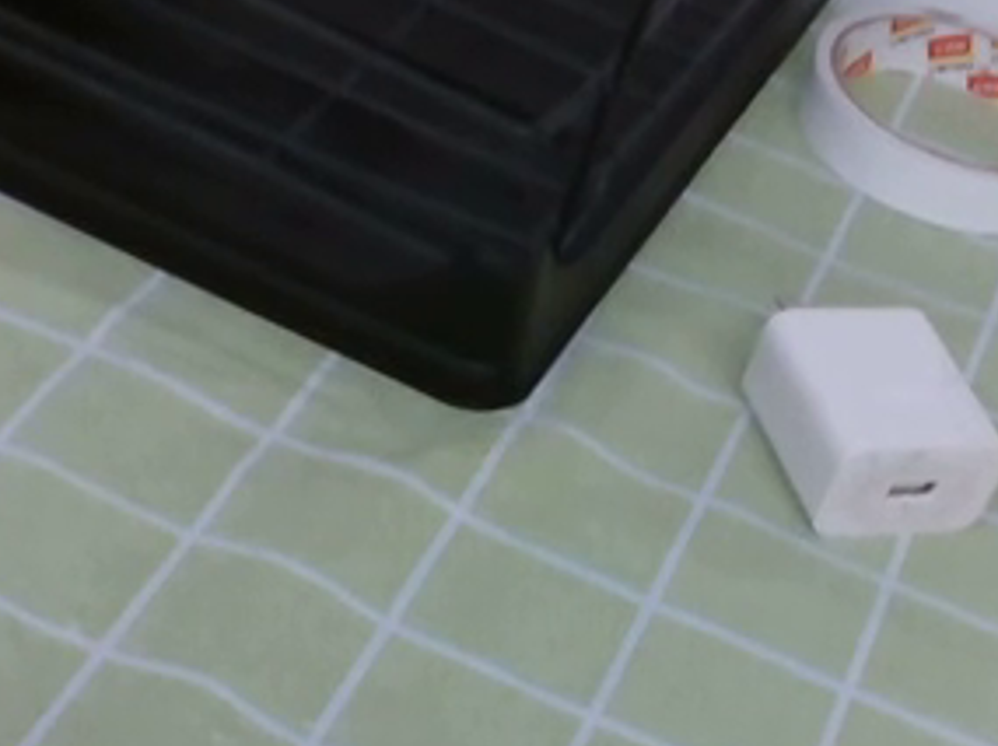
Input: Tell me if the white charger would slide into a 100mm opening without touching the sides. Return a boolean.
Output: True
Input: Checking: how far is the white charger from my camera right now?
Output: 502mm
